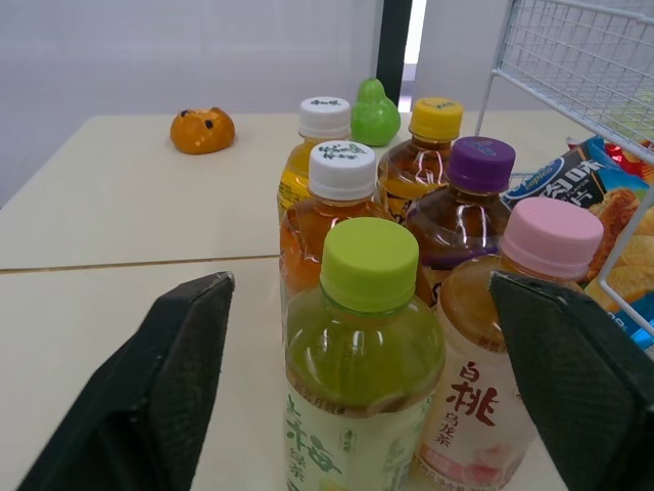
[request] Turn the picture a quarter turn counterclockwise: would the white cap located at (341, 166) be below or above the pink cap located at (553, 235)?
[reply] below
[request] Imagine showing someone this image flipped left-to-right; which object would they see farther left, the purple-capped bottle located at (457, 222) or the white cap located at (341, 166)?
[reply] the purple-capped bottle
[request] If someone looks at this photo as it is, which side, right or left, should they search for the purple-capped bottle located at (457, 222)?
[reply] right
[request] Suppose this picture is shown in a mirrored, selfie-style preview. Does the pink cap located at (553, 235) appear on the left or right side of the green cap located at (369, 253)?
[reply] left
